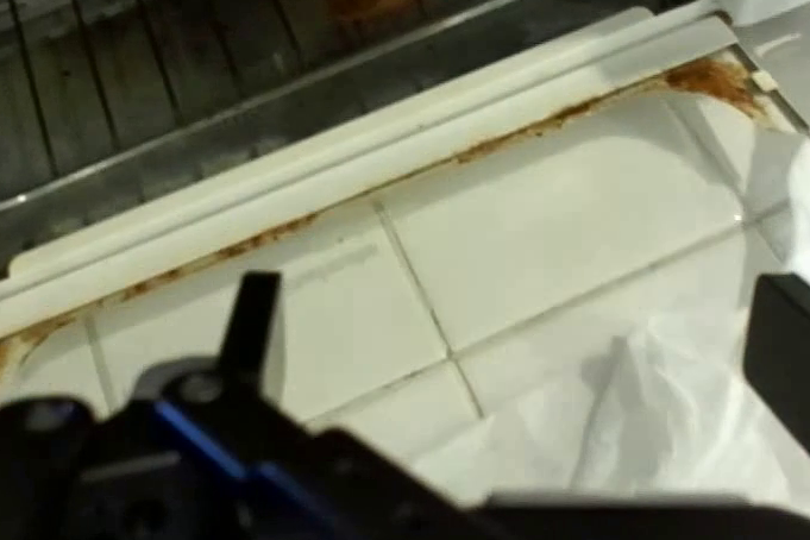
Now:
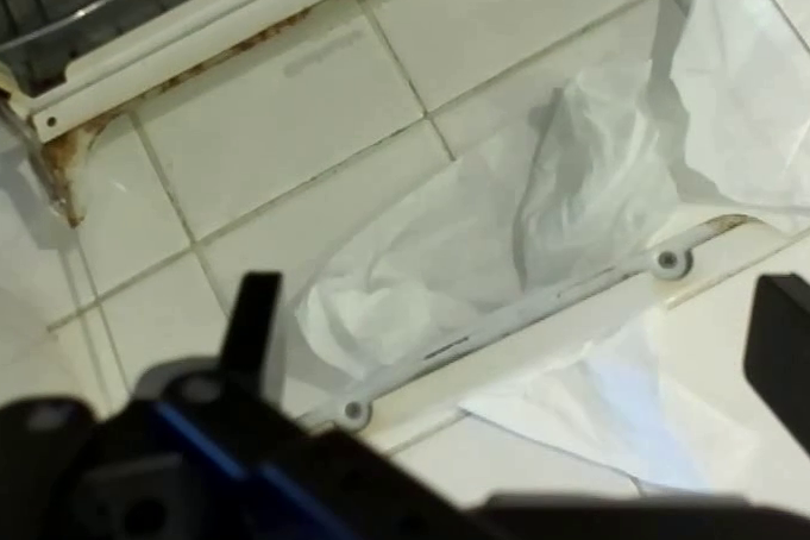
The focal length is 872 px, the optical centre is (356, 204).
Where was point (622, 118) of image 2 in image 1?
[710, 380]
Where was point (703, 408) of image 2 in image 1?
out of view
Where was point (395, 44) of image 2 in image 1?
[418, 266]
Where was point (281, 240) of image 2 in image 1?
hidden
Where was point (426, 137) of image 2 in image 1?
[449, 384]
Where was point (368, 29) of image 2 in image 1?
[385, 244]
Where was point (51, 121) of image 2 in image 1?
out of view
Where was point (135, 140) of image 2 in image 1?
[86, 358]
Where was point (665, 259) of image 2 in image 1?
out of view
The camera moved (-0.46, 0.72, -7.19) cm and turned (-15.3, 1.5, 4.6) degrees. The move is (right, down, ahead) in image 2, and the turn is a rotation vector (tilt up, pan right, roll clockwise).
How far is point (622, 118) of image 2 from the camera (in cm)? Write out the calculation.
Match in image 1: (710, 380)
Lens distortion: small
Without the rotation = (710, 380) rotated by (15.3, -1.5, -4.6) degrees = (682, 117)
Shift in x = 682 − 622 = 60 px
Pixels from centre = 682 − 356 = 326 px
Depth = (focal length × move right − pixels from centre × move ahead) ÷ shift = (872 × (-0.46) − 326 × (-7.19)) ÷ 60 = (-401.12 − (-2343.94)) ÷ 60 = 1942.82 ÷ 60 = 32.4 cm
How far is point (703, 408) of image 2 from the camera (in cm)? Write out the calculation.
Match in image 1: out of view, so can't triangulate
Depth by eye ≈ 33.3 cm
